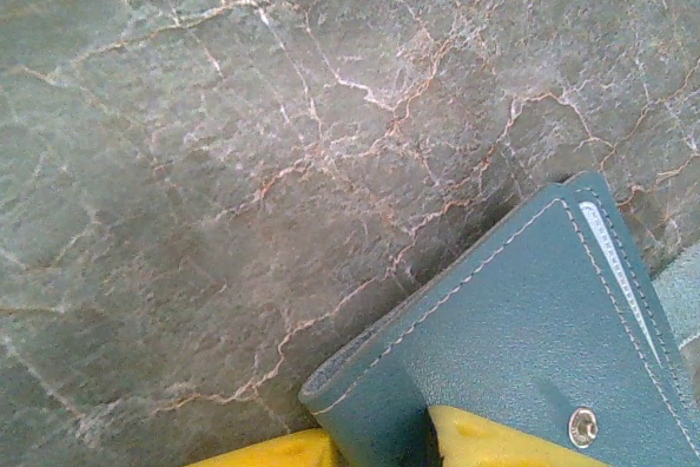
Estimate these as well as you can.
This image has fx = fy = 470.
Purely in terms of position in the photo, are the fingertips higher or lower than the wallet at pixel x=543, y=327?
Lower.

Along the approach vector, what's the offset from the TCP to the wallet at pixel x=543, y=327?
About 0.013 m.

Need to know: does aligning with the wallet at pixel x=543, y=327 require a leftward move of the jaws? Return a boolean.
False

